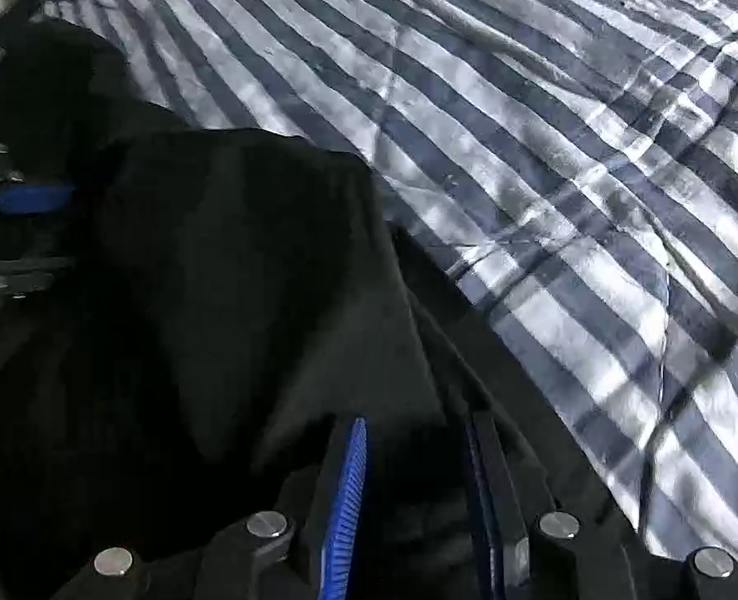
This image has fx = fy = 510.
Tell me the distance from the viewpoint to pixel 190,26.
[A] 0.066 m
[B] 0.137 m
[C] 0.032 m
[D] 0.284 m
D
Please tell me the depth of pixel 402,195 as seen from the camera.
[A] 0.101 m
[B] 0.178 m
B
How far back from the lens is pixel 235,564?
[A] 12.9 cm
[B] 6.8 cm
B
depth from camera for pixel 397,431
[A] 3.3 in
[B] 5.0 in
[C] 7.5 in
B
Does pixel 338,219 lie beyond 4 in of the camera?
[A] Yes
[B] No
A
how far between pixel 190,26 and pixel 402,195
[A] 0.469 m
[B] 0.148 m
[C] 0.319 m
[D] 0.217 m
D
